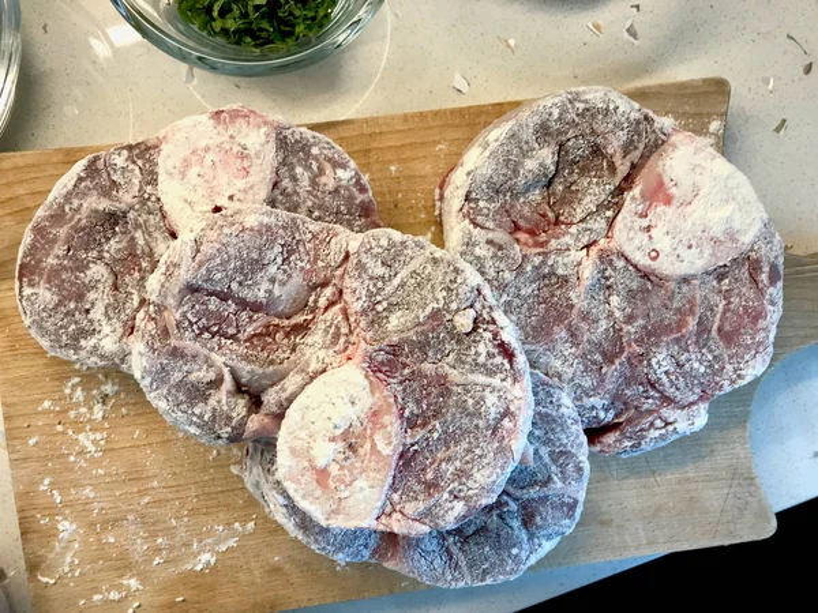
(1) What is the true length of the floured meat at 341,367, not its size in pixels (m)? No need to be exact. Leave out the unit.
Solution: 0.12
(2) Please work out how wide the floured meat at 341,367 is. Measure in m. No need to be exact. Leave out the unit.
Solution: 0.08
